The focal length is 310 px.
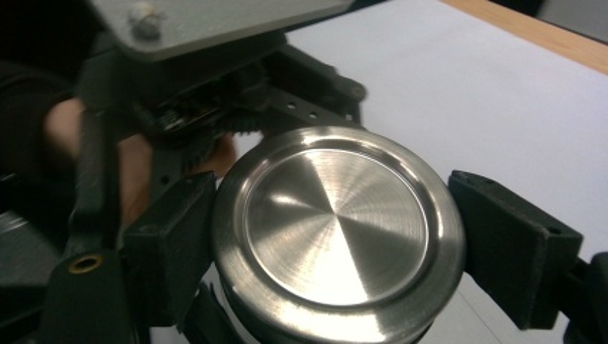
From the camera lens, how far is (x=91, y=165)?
12.1cm

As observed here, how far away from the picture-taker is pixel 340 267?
2.91 inches

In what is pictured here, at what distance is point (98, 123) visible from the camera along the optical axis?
0.125 m

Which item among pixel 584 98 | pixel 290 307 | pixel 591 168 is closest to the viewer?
pixel 290 307

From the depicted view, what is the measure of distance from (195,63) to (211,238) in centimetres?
6.7

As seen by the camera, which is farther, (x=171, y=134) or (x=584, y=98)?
(x=584, y=98)

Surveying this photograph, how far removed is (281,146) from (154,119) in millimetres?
63

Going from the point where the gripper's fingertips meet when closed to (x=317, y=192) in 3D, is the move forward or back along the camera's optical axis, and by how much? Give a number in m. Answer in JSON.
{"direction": "back", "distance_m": 0.027}

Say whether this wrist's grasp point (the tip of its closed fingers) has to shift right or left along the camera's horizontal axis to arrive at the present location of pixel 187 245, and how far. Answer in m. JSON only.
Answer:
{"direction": "left", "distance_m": 0.035}

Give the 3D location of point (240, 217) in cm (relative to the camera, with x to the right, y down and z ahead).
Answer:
(-1.6, 1.2, 8.0)

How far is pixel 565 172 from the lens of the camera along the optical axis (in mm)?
262

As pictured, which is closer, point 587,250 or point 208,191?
point 208,191

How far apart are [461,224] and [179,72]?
0.338ft

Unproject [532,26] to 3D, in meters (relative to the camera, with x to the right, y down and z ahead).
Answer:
(0.346, -0.219, 0.466)

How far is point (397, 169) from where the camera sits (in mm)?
92

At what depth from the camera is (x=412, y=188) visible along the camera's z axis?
0.089m

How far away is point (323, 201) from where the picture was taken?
0.084 metres

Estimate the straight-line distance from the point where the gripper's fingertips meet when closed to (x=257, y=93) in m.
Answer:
0.053

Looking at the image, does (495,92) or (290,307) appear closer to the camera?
(290,307)

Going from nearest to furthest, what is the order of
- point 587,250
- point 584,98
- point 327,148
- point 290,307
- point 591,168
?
point 290,307 → point 327,148 → point 587,250 → point 591,168 → point 584,98

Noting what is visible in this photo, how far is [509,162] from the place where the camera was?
0.276 m

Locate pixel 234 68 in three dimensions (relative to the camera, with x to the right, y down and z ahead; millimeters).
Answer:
(-26, -39, 117)

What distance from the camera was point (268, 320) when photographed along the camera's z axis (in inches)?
2.59

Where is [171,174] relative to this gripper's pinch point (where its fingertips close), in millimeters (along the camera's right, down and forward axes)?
(-63, -6, 15)

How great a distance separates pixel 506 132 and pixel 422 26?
0.229 metres

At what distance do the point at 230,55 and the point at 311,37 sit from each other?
373 mm
